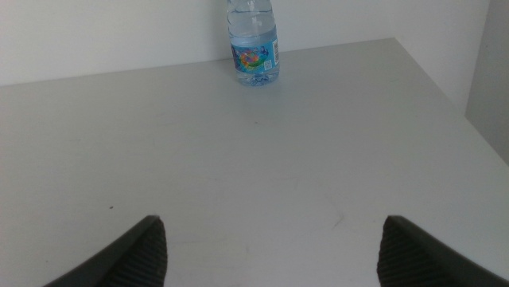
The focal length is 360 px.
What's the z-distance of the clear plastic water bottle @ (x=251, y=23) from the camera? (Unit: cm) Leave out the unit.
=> 47
